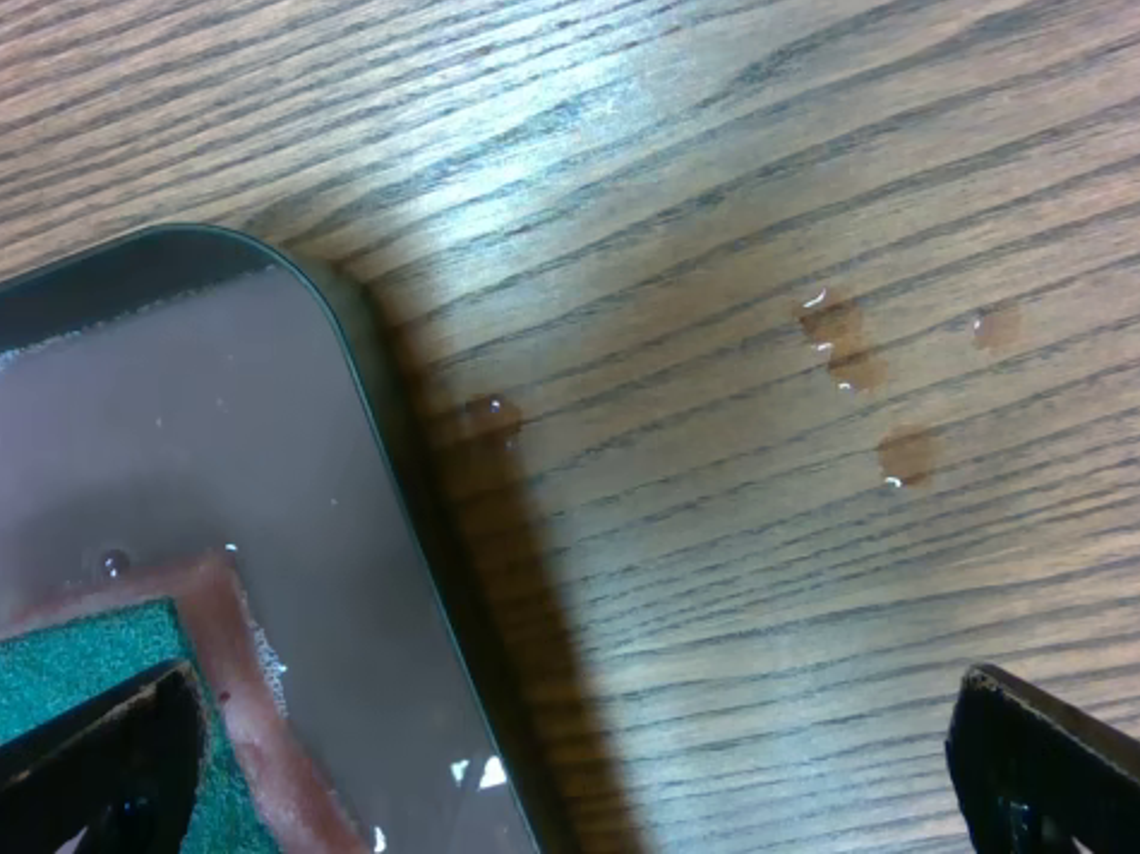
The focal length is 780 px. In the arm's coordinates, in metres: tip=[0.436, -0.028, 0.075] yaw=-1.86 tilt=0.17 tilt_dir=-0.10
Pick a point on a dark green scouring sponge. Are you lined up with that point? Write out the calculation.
Dark green scouring sponge: at (18, 682)
Spot straight below the gripper: (586, 484)
Offset right in the image: about -0.125 m
Offset up in the image: about -0.042 m
Image right, in the arm's axes = (cos(yaw), sin(yaw)) = (cos(-1.86), sin(-1.86)) = (-0.285, -0.958)
Image up, in the arm's axes = (-sin(yaw), cos(yaw)) = (0.958, -0.285)
Move = offset right * image right + offset up * image up = -0.125 * (-0.285, -0.958) + (-0.042) * (0.958, -0.285) = (-0.005, 0.132) m
Target = tip + move = (0.436, -0.028) + (-0.005, 0.132) = (0.431, 0.104) m
Length of the move = sqrt((-0.005)^2 + 0.132^2) = 0.132 m
Lined up (within 0.02 m)? 0.132 >= 0.02, so no
